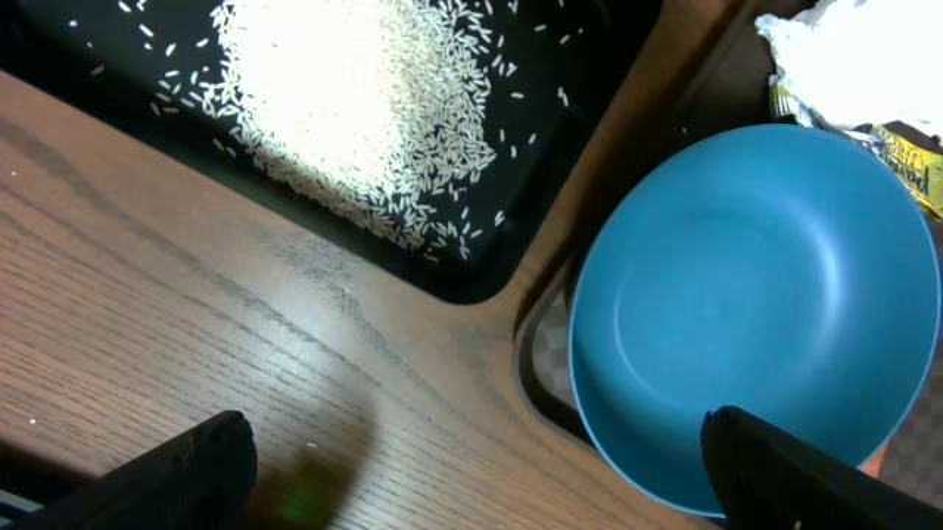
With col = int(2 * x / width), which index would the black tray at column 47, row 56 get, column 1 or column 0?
Column 0
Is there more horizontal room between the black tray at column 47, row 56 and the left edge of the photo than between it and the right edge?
No
